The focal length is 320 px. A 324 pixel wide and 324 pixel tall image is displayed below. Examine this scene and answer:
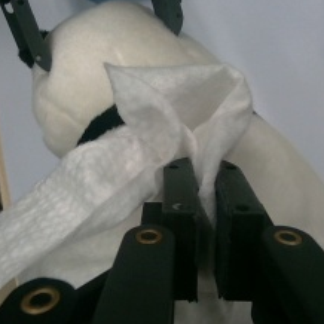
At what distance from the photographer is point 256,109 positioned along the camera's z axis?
0.290m

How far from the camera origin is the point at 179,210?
0.078 meters

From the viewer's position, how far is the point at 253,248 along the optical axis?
0.076 meters

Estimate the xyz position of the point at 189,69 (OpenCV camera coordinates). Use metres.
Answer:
(0.011, -0.038, 0.132)

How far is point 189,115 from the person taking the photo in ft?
0.439

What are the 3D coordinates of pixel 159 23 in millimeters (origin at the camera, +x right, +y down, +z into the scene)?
(-1, -83, 193)

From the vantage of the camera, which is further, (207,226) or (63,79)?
(63,79)

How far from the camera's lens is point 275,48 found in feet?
1.034

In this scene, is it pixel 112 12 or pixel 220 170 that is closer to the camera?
pixel 220 170

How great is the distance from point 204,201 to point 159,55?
10.6 centimetres

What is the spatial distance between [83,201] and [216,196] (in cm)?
6.4

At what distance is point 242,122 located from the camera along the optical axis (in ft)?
0.402

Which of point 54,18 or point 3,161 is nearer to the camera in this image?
point 3,161

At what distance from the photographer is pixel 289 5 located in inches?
13.23

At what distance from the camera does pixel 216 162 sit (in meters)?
0.110

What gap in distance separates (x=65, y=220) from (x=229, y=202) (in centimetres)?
8.1

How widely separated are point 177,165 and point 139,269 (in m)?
0.054

